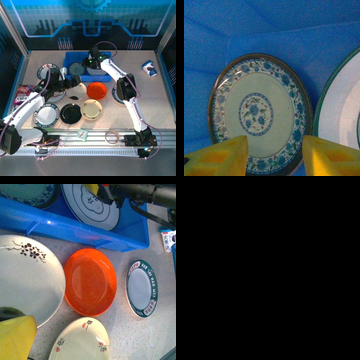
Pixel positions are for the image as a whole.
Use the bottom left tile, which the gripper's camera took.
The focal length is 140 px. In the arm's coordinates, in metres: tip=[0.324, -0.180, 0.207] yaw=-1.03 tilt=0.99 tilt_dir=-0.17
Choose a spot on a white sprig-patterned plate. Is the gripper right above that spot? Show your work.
White sprig-patterned plate: pixel (20, 279)
Spot straight below the gripper: (22, 311)
Error right in the image ≈ -0.009 m
Error up in the image ≈ 0.052 m
Image right, in the arm's axes = (cos(yaw), sin(yaw)) = (cos(-1.03), sin(-1.03)) = (0.515, -0.857)
Image up, in the arm's axes = (-sin(yaw), cos(yaw)) = (0.857, 0.515)
Move = error right × image right + error up × image up = -0.009 × (0.515, -0.857) + 0.052 × (0.857, 0.515) = (0.040, 0.034) m
New position = tip + move = (0.324, -0.180) + (0.040, 0.034) = (0.364, -0.146) m
Distance to move = √(0.040² + 0.034²) = 0.052 m
Lined up (within 0.02 m)? 0.052 ≥ 0.02, so no
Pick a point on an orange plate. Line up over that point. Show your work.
Orange plate: pixel (90, 280)
Spot straight below the gripper: (22, 311)
Error right in the image ≈ 0.135 m
Error up in the image ≈ 0.065 m
Image right, in the arm's axes = (cos(yaw), sin(yaw)) = (cos(-1.03), sin(-1.03)) = (0.515, -0.857)
Image up, in the arm's axes = (-sin(yaw), cos(yaw)) = (0.857, 0.515)
Move = error right × image right + error up × image up = 0.135 × (0.515, -0.857) + 0.065 × (0.857, 0.515) = (0.125, -0.082) m
New position = tip + move = (0.324, -0.180) + (0.125, -0.082) = (0.449, -0.262) m
Distance to move = √(0.125² + (-0.082)²) = 0.149 m
Lined up already (within 0.02 m)? 0.149 ≥ 0.02, so no
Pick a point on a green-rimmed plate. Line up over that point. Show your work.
Green-rimmed plate: pixel (142, 287)
Spot straight below the gripper: (22, 311)
Error right in the image ≈ 0.350 m
Error up in the image ≈ 0.065 m
Image right, in the arm's axes = (cos(yaw), sin(yaw)) = (cos(-1.03), sin(-1.03)) = (0.515, -0.857)
Image up, in the arm's axes = (-sin(yaw), cos(yaw)) = (0.857, 0.515)
Move = error right × image right + error up × image up = 0.350 × (0.515, -0.857) + 0.065 × (0.857, 0.515) = (0.236, -0.266) m
New position = tip + move = (0.324, -0.180) + (0.236, -0.266) = (0.560, -0.446) m
Distance to move = √(0.236² + (-0.266)²) = 0.356 m
Lined up already (within 0.02 m)? 0.356 ≥ 0.02, so no
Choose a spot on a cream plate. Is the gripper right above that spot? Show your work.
Cream plate: pixel (80, 342)
Spot straight below the gripper: (22, 311)
Error right in the image ≈ 0.117 m
Error up in the image ≈ -0.066 m
Image right, in the arm's axes = (cos(yaw), sin(yaw)) = (cos(-1.03), sin(-1.03)) = (0.515, -0.857)
Image up, in the arm's axes = (-sin(yaw), cos(yaw)) = (0.857, 0.515)
Move = error right × image right + error up × image up = 0.117 × (0.515, -0.857) + (-0.066) × (0.857, 0.515) = (0.004, -0.134) m
New position = tip + move = (0.324, -0.180) + (0.004, -0.134) = (0.328, -0.314) m
Distance to move = √(0.004² + (-0.134)²) = 0.134 m
Lined up (within 0.02 m)? 0.134 ≥ 0.02, so no
